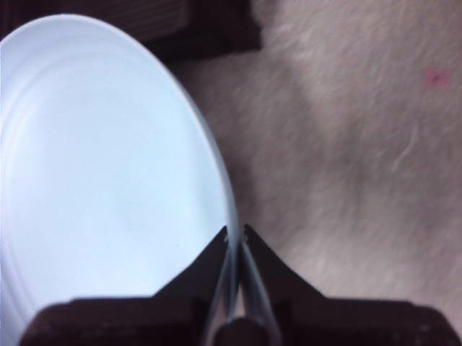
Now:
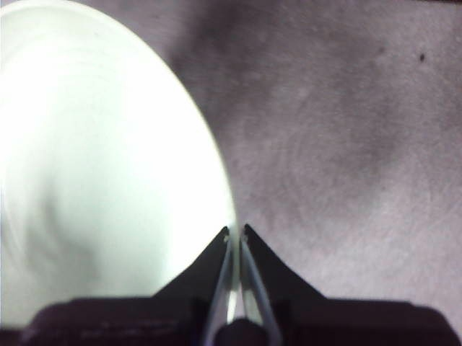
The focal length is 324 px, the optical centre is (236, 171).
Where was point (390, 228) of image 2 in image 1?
hidden
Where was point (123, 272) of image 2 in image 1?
out of view
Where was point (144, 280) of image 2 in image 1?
out of view
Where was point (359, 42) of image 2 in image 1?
hidden
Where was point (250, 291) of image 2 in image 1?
on the gripper
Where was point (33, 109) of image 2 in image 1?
out of view
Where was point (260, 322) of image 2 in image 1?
on the gripper
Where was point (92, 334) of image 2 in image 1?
on the gripper
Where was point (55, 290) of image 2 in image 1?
out of view
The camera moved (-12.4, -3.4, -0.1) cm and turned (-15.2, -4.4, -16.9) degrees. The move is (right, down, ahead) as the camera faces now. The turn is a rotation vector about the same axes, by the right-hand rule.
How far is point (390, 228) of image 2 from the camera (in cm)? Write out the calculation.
Same point in image 1: hidden, so can't triangulate
Estimated depth ≈ 21.7 cm
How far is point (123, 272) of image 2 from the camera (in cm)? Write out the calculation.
Same point in image 1: out of view, so can't triangulate
Estimated depth ≈ 18.1 cm
